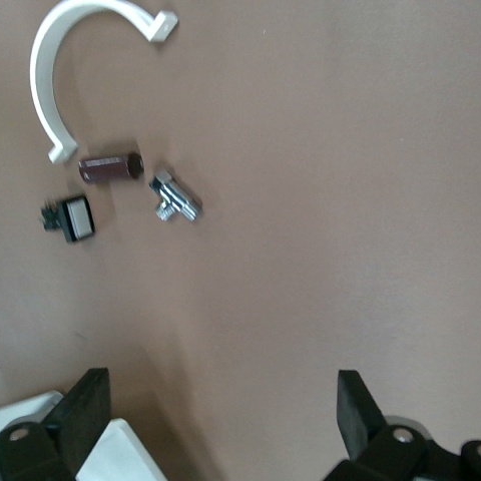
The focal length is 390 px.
Prompt: Robot, how far are your fingertips from the metal fitting located at 176,200? In mm, please. Digits only.
Response: 265

